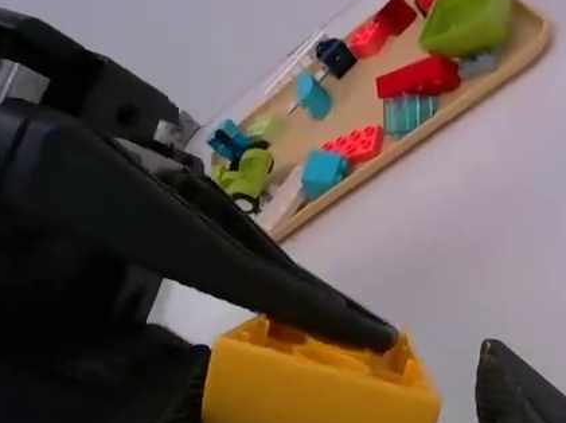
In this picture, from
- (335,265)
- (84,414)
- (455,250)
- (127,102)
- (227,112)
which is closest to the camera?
(84,414)

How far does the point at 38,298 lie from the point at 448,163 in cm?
30.8

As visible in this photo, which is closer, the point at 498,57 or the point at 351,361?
the point at 351,361

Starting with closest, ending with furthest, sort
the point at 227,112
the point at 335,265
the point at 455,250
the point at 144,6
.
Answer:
the point at 455,250
the point at 335,265
the point at 144,6
the point at 227,112

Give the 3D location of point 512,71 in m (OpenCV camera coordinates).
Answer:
(0.172, -0.104, 0.372)

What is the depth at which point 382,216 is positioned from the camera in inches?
15.32

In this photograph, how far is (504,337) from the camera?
0.857 ft

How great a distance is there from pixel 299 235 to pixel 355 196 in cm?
6.0

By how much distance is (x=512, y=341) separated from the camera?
10.09 inches

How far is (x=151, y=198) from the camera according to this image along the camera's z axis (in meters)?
0.101

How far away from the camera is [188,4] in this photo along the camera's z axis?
0.725 meters

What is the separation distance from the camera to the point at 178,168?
140mm

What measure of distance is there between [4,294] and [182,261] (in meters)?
0.040

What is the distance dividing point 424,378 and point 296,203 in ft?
1.234

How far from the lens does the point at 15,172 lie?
10.1cm

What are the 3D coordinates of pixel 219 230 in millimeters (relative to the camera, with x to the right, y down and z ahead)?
(-12, 4, 105)

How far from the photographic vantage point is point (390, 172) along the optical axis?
1.358ft

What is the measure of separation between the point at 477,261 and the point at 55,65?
0.251 m

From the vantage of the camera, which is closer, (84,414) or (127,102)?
(84,414)

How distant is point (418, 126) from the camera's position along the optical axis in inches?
15.65

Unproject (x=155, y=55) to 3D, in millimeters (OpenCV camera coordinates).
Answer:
(-182, -224, 767)

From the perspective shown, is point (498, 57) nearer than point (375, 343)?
No
